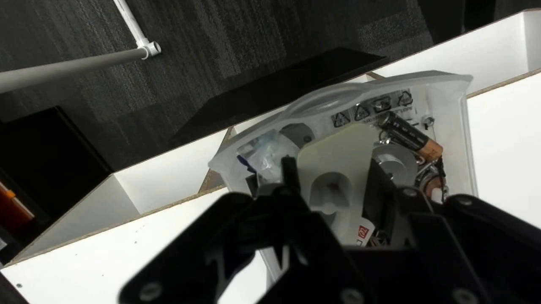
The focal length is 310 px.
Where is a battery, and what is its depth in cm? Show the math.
Position in the image: (403, 132)
Opposite edges: (380, 117), (439, 157)
Size in the image = sqrt((439 - 380)**2 + (157 - 117)**2) = 71 px
Real size ~ 5.0 cm
Depth = focal length * real size / size in the image = 310 * 5.0 / 71 = 21.8 cm
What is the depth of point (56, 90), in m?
1.135
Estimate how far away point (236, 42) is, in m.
1.070
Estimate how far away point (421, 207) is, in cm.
11.6
